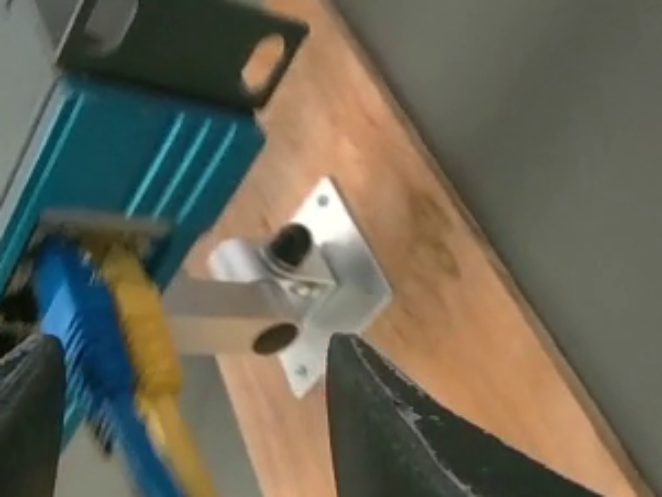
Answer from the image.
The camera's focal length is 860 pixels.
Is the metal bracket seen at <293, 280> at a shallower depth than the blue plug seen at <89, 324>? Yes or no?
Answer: No.
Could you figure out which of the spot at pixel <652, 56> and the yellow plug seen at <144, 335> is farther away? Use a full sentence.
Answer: In terms of distance to the camera, between the spot at pixel <652, 56> and the yellow plug seen at <144, 335> the larger belongs to the spot at pixel <652, 56>.
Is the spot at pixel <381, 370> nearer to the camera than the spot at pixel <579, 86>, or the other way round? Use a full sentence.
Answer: Depth-wise, of the spot at pixel <579, 86> and the spot at pixel <381, 370>, the nearer is the spot at pixel <381, 370>.
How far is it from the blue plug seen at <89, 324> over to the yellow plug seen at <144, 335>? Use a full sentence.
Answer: As the crow flies, the blue plug seen at <89, 324> to the yellow plug seen at <144, 335> is 1.1 cm.
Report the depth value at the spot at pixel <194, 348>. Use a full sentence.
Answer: From the viewpoint of this photo, the spot at pixel <194, 348> is 45.2 cm away.
